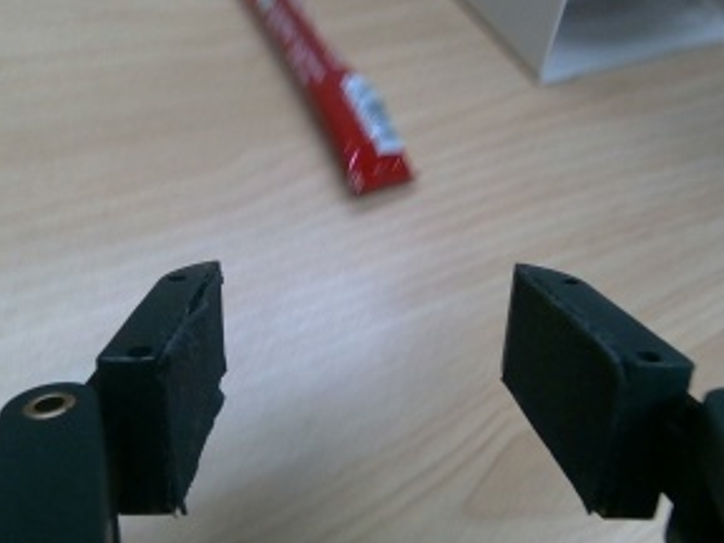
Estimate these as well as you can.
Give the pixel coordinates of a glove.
Not in frame
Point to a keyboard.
Not visible
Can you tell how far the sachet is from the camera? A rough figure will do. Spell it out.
Twenty centimetres
